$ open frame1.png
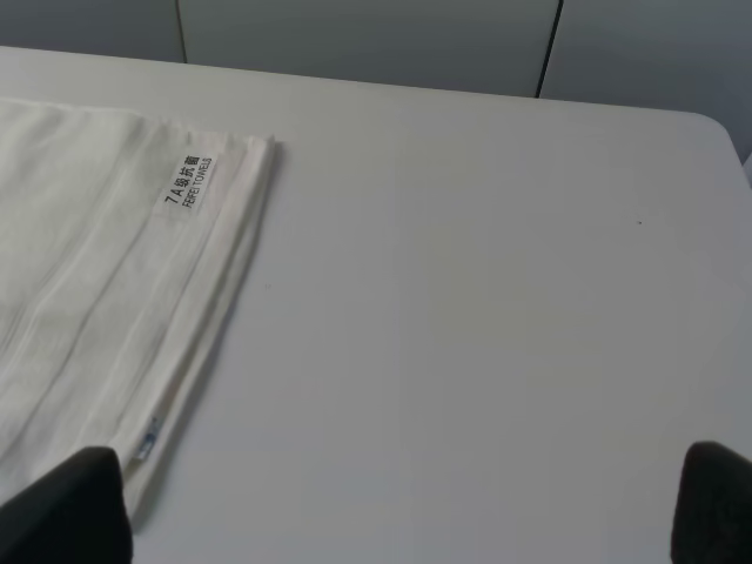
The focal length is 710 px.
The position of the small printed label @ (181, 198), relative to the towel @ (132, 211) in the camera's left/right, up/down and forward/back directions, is 3 centimeters right, 1 centimeter up and 1 centimeter forward.
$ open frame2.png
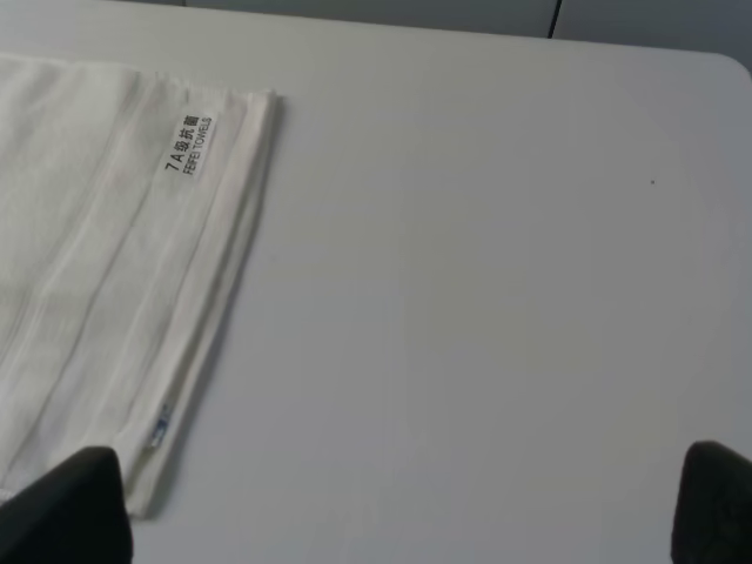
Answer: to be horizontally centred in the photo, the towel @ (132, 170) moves right.
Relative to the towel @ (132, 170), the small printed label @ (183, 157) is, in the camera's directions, 3 centimeters right, 1 centimeter up and 1 centimeter forward.
